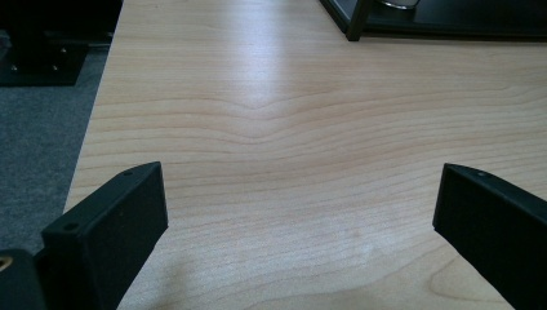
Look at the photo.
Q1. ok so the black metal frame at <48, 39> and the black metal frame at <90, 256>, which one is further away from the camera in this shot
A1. the black metal frame at <48, 39>

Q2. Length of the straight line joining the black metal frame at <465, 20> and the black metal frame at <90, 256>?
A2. ~36.4 centimetres

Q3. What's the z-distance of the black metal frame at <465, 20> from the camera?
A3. ~28.6 centimetres

